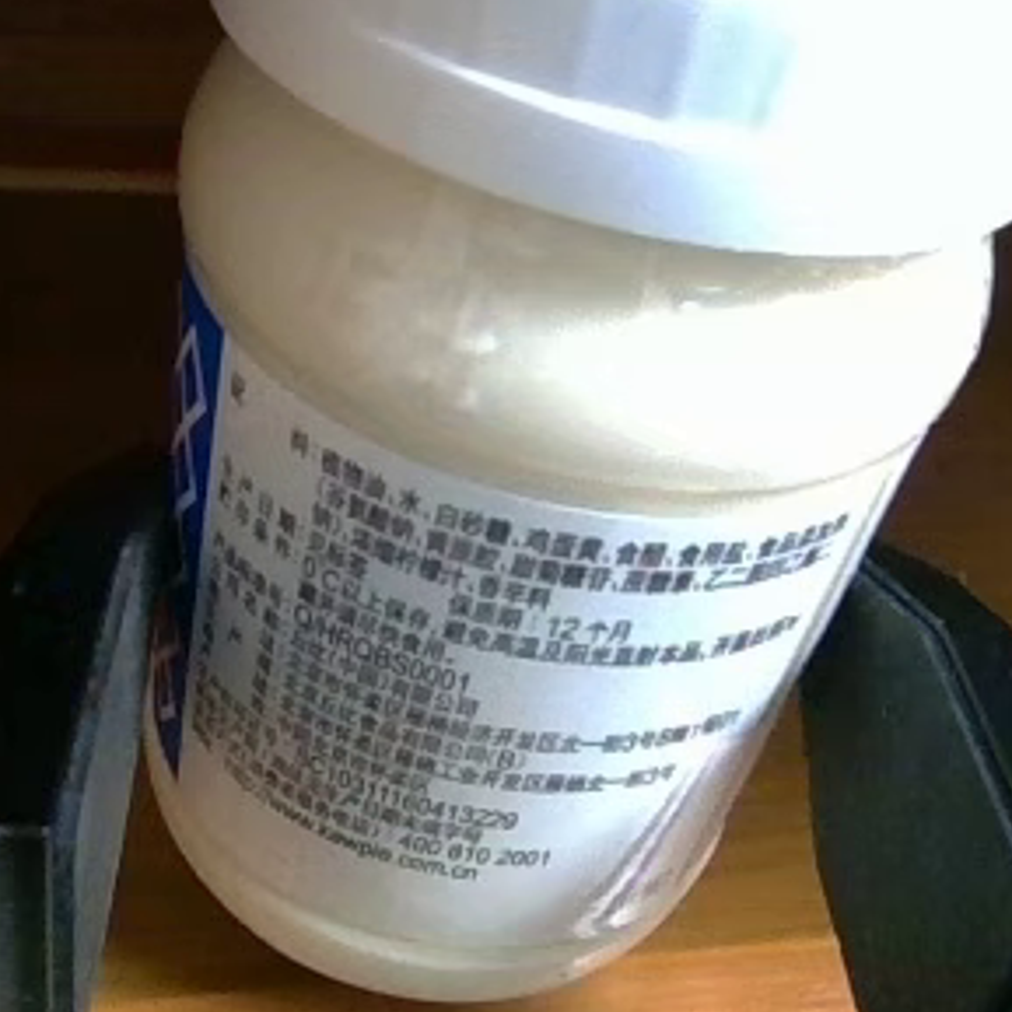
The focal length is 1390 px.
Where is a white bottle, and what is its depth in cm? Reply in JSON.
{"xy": [660, 50], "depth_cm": 6.2}
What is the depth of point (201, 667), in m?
0.10
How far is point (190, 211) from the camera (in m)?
0.08
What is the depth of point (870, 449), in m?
0.08
